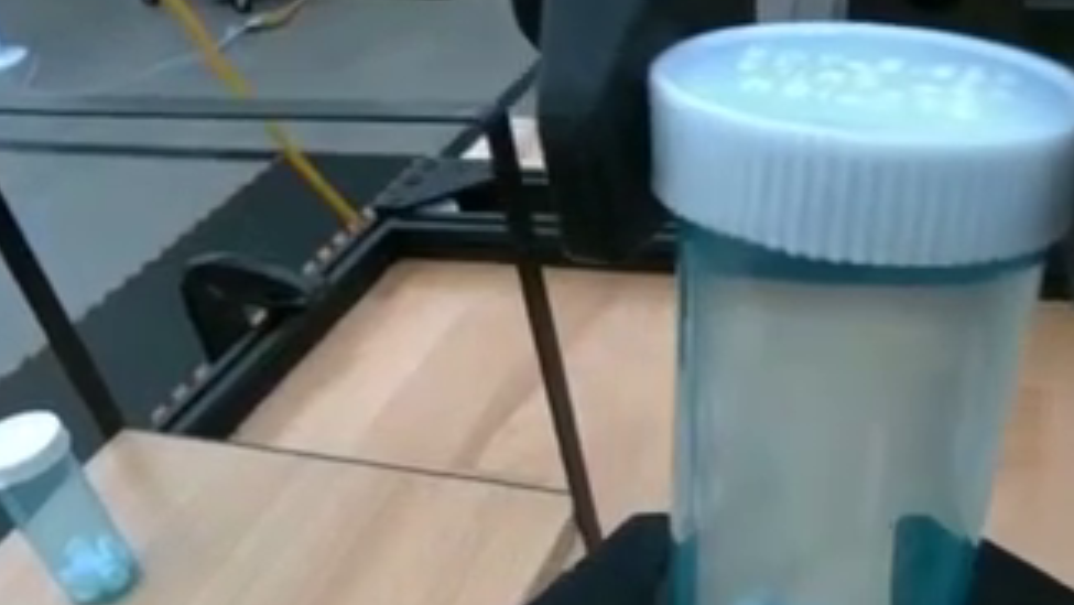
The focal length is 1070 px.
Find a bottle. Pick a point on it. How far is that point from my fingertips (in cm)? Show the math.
Where the fingertips would meet: at (788, 581), depth ≈ 11.0 cm
Bottle: at (24, 467), depth ≈ 30.2 cm
Forward = object depth − fingertip depth = 30.2 − 11.0 = 19.2 cm
Right of the fingertips ≈ -19.9 cm
Down from the fingertips ≈ 0.2 cm
Straight-line distance = √(forward² + right² + down²) = √(19.2² + (-19.9)² + 0.2²) = 27.7 cm
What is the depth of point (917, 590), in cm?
7.5
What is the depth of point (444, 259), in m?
0.577
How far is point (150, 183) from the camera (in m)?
2.787
